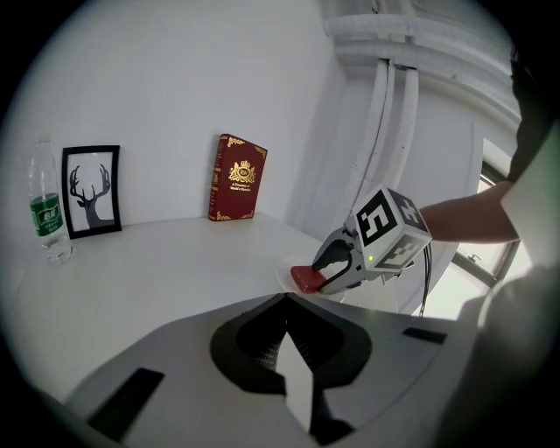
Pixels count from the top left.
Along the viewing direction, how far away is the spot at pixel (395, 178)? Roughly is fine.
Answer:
21 inches
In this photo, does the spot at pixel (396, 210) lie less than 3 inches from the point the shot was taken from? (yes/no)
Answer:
no
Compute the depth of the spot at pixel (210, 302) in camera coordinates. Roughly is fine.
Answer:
6 inches
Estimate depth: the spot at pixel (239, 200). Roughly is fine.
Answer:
18 inches
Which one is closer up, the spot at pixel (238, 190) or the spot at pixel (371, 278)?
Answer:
the spot at pixel (371, 278)
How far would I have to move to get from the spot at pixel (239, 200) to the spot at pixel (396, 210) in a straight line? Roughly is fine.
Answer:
17 inches
